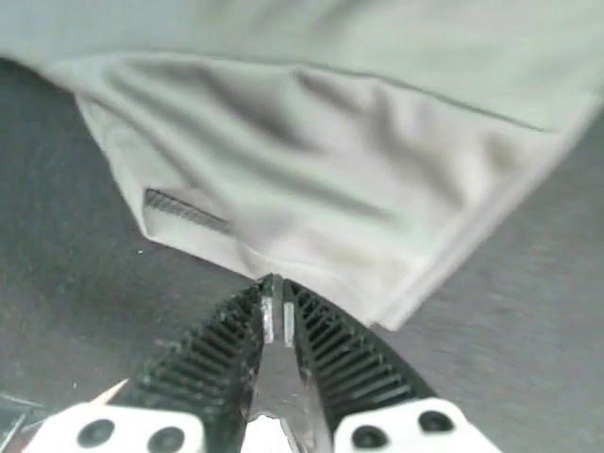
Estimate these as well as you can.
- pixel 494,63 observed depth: 121 mm
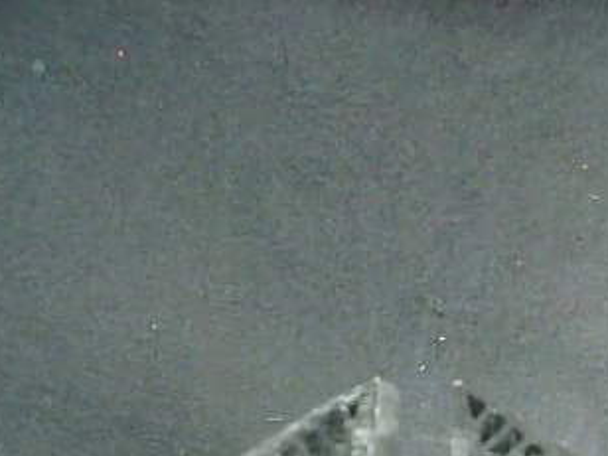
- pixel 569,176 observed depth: 247 mm
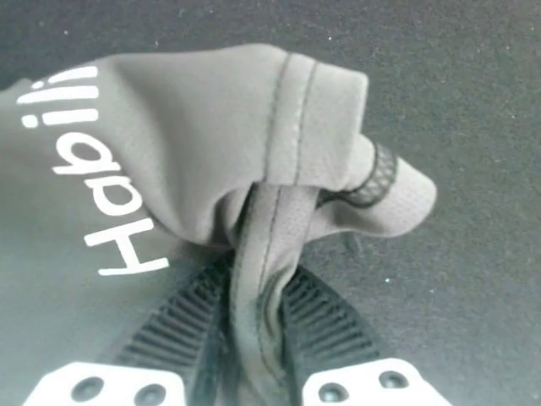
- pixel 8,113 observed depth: 121 mm
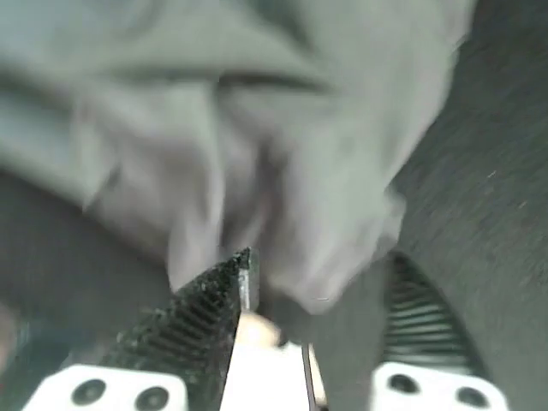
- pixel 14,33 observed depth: 162 mm
